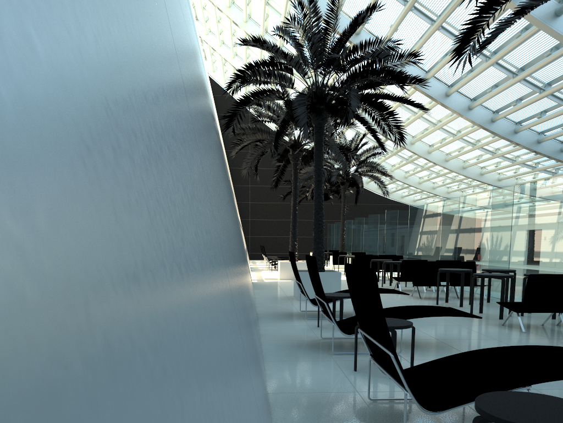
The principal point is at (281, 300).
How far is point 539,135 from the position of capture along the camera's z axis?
57.5 feet

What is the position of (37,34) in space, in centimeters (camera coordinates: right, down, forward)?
(-17, -18, 33)

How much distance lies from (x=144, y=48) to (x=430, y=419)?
3311 millimetres

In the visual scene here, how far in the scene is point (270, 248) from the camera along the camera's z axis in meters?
35.9

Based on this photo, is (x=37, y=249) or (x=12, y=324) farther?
(x=37, y=249)

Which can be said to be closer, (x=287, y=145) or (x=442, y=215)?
(x=442, y=215)

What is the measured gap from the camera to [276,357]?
5521 mm

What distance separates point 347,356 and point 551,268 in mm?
6318

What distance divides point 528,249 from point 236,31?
20835 millimetres

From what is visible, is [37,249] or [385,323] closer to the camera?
[37,249]

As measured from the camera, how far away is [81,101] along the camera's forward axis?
0.40 m

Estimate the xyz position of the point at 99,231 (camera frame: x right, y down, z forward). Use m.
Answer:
(-0.14, -0.05, 0.37)

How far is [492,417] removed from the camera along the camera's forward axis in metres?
2.25

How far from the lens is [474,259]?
12900mm

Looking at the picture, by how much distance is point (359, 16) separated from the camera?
34.2ft

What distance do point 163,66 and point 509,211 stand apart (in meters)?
11.4

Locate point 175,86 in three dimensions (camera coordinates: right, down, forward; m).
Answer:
(-0.33, -0.66, 1.47)

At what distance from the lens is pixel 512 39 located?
13.1 meters

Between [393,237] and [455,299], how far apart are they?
859 cm

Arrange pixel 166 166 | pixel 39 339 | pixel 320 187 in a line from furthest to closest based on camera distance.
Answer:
pixel 320 187 > pixel 166 166 > pixel 39 339

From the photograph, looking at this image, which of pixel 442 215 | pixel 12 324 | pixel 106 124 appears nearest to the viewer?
pixel 12 324

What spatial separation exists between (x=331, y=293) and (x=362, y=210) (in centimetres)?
2969

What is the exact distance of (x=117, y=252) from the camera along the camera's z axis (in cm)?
41
